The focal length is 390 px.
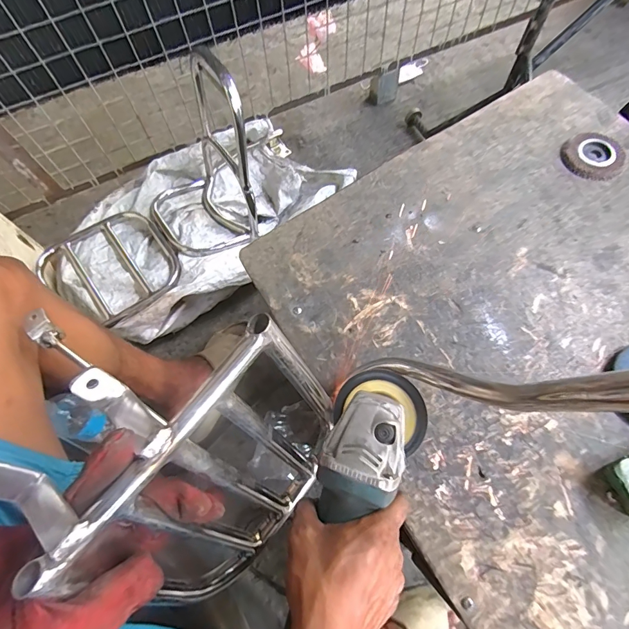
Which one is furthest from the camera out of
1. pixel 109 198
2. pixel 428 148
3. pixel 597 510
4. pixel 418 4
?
pixel 418 4

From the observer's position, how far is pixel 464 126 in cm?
61.1

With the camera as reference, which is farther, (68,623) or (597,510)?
(597,510)

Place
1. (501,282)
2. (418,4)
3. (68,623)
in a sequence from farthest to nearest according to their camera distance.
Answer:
(418,4), (501,282), (68,623)

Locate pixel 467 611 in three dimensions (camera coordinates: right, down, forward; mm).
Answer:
(146, 285, 373)

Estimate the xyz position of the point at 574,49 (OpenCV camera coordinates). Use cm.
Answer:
(95.3, -97.2, 142.9)

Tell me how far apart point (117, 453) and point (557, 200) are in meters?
0.604

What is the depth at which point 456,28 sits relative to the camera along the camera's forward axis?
1.207 meters

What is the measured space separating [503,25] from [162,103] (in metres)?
1.161

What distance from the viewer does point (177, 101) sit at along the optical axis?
1.296 meters

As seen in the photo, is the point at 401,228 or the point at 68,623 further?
the point at 401,228

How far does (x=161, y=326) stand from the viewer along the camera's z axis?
2.736 ft

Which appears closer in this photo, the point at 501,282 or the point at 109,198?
the point at 501,282

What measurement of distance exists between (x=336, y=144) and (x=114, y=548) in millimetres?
1183

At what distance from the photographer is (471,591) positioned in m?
0.380

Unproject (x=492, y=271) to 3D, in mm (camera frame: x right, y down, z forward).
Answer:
(230, -56, 502)

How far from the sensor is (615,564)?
38.1cm

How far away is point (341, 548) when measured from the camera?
30.9cm

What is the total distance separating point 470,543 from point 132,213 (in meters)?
0.929

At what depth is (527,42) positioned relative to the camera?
0.760 meters

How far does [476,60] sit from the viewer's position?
1.379 m

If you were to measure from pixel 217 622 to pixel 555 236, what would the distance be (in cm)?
64.6

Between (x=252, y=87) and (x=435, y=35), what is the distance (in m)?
0.602
